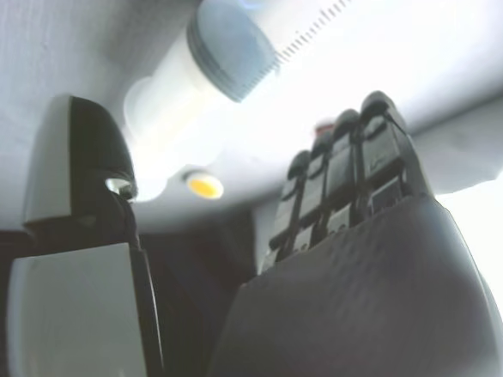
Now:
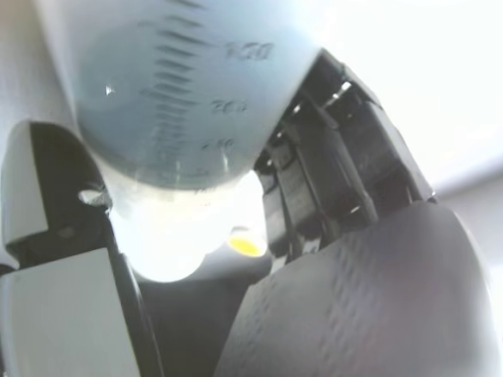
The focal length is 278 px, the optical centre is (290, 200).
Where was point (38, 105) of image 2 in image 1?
[52, 33]
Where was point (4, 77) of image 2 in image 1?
[32, 7]
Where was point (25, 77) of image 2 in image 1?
[48, 9]
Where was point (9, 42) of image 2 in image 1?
out of view
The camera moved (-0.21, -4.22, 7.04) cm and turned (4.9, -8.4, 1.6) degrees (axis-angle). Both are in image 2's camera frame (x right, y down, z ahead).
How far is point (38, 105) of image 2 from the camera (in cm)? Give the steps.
Same point in image 1: (52, 33)
Lens distortion: too large to triangulate
Estimated depth: about 14.4 cm
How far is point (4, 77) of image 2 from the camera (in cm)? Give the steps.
Same point in image 1: (32, 7)
Lens distortion: too large to triangulate
Estimated depth: about 12.6 cm
